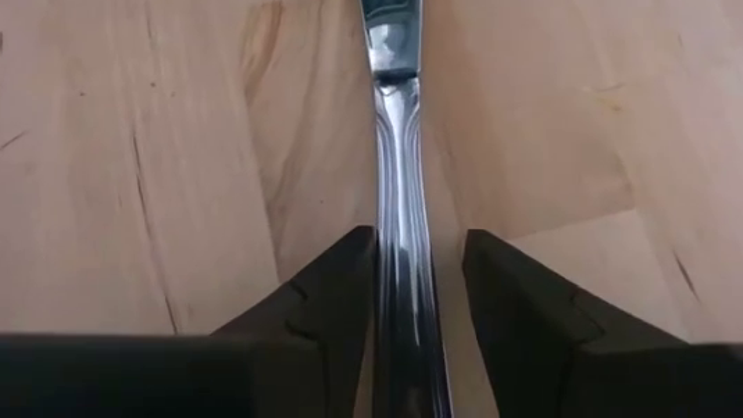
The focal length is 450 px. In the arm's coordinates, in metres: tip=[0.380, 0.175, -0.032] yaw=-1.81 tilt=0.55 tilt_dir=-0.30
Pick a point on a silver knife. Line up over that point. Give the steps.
Silver knife: pixel (410, 392)
Spot straight below the gripper: (427, 247)
Offset right in the image ≈ -0.006 m
Offset up in the image ≈ -0.029 m
Image right, in the arm's axes = (cos(yaw), sin(yaw)) = (cos(-1.81), sin(-1.81)) = (-0.237, -0.972)
Image up, in the arm's axes = (-sin(yaw), cos(yaw)) = (0.972, -0.237)
Move = offset right · image right + offset up · image up = -0.006 · (-0.237, -0.972) + (-0.029) · (0.972, -0.237) = (-0.027, 0.013) m
Goal = tip + move = (0.380, 0.175) + (-0.027, 0.013) = (0.353, 0.188) m
Distance to move = √((-0.027)² + 0.013²) = 0.030 m
Lined up before moving (within 0.02 m)? 0.030 ≥ 0.02, so no
